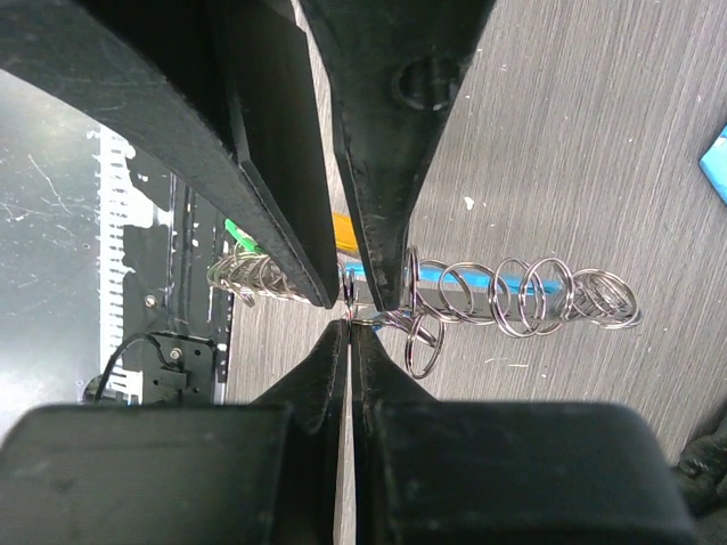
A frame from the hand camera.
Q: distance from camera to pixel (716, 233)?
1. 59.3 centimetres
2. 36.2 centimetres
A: 2. 36.2 centimetres
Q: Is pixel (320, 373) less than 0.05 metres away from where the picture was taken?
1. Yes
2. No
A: 2. No
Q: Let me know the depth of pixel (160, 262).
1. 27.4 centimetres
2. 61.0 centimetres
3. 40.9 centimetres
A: 3. 40.9 centimetres
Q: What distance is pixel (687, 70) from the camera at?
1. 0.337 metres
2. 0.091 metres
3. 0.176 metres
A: 1. 0.337 metres
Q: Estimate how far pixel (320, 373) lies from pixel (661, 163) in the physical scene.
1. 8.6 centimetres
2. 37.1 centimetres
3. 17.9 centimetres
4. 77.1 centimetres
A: 2. 37.1 centimetres
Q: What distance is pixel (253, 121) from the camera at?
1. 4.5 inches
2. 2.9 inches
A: 2. 2.9 inches
